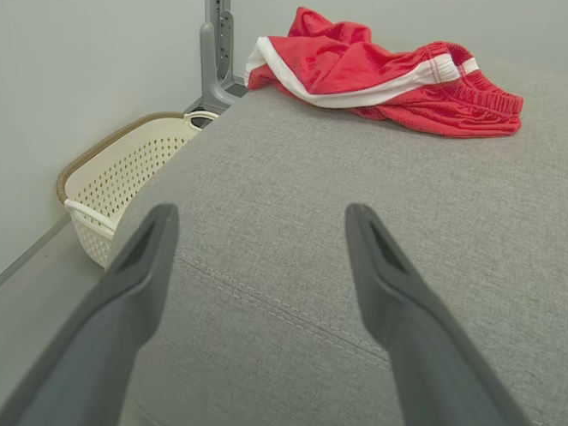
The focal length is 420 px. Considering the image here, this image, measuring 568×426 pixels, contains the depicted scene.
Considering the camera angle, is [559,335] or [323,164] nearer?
[559,335]

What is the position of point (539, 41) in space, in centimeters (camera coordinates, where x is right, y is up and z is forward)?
(46.5, 31.4, 77.7)

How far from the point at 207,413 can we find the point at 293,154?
216mm

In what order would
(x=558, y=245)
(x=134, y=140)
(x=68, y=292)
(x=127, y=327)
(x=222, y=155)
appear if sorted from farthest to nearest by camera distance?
(x=134, y=140) → (x=68, y=292) → (x=222, y=155) → (x=558, y=245) → (x=127, y=327)

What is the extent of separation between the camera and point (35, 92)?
1.680 ft

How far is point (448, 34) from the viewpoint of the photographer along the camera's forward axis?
830 millimetres

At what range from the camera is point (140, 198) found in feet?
1.117

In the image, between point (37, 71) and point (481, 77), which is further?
point (37, 71)

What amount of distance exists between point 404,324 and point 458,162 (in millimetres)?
298

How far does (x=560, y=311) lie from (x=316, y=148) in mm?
200

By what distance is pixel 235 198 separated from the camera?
31.2cm

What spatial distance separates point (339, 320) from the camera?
0.855 ft

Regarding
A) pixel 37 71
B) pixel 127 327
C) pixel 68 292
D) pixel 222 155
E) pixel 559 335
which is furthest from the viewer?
pixel 68 292

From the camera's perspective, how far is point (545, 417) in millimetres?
234

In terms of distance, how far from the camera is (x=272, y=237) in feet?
0.949

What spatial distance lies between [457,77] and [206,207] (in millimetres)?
235

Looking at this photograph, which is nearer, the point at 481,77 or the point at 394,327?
the point at 394,327

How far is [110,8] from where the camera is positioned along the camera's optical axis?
0.593 m

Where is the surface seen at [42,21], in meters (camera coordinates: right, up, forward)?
(-0.304, 0.243, 0.486)

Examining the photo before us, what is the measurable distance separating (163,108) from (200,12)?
8.71 inches

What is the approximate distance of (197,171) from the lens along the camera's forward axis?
1.103 feet

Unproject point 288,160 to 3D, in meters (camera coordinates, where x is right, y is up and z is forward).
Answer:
(0.003, 0.043, 0.341)
